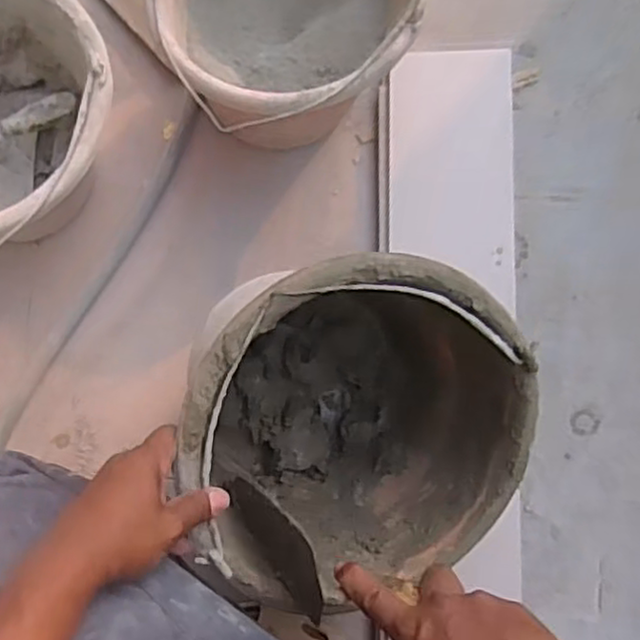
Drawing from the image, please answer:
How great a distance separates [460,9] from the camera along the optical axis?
0.827m

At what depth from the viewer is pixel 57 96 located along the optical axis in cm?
68.2

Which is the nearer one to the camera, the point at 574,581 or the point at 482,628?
the point at 482,628

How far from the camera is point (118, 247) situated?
28.87 inches

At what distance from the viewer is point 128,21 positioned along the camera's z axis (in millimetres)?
796

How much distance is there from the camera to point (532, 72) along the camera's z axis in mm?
804

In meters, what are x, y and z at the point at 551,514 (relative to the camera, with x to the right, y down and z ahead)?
(0.221, 0.197, 0.719)

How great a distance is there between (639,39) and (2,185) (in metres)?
0.657

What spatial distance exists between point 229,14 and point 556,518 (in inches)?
23.55

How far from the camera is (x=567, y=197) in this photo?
0.770m

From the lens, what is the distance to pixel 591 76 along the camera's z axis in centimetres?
80.0

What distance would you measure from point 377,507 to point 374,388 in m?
0.111

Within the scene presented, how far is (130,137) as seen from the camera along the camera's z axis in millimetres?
760

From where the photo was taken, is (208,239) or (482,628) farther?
(208,239)

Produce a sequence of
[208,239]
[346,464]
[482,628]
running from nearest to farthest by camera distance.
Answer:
1. [482,628]
2. [346,464]
3. [208,239]

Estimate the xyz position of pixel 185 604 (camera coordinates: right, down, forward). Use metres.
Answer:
(-0.089, 0.189, 0.431)

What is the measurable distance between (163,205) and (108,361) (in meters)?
0.176

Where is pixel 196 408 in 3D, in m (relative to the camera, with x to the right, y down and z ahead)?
(-0.083, 0.059, 0.444)

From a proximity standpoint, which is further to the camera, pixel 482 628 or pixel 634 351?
pixel 634 351

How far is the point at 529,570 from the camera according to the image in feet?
2.345

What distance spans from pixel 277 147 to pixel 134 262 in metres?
0.192

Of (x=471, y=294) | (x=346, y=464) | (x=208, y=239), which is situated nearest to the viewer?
(x=471, y=294)

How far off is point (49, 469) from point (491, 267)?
462mm
